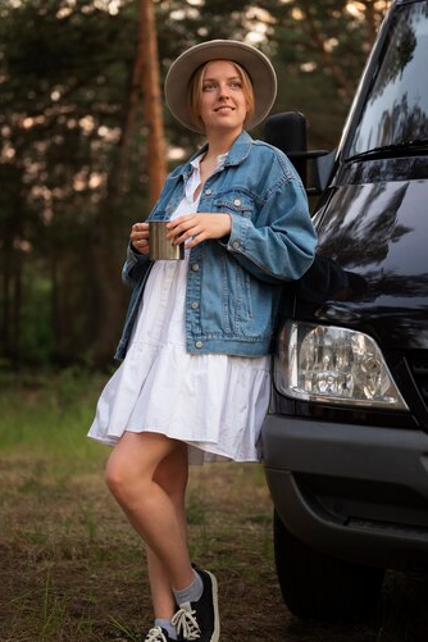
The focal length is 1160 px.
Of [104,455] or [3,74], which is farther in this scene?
[3,74]

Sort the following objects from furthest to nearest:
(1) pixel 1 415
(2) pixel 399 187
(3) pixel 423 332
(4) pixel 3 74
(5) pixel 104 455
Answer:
1. (4) pixel 3 74
2. (1) pixel 1 415
3. (5) pixel 104 455
4. (2) pixel 399 187
5. (3) pixel 423 332

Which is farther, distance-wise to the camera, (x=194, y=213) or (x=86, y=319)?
(x=86, y=319)

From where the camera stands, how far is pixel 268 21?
16796 mm

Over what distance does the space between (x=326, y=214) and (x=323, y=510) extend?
993mm

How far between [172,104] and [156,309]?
0.74 meters

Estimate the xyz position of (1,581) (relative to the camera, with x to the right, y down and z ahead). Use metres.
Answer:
(-0.84, 1.03, 4.61)

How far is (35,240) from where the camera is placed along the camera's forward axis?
869 inches

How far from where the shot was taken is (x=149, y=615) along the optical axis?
418cm

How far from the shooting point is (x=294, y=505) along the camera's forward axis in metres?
3.13

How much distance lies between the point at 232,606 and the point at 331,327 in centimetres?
162

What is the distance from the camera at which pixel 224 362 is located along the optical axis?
3.34 metres

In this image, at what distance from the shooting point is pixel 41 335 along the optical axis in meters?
27.1

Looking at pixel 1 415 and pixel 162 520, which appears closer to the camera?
pixel 162 520

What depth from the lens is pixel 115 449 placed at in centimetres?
339

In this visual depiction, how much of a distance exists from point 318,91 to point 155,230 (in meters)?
17.3

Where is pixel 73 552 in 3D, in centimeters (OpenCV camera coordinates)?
(-61, 101, 509)

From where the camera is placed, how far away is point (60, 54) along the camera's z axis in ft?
58.5

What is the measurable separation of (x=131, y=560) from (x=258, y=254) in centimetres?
223

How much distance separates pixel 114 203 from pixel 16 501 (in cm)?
1386

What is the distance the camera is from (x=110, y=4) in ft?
56.1

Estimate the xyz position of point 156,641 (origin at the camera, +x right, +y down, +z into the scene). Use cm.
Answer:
(-17, 97, 354)

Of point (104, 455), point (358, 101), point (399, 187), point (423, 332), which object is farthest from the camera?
point (104, 455)
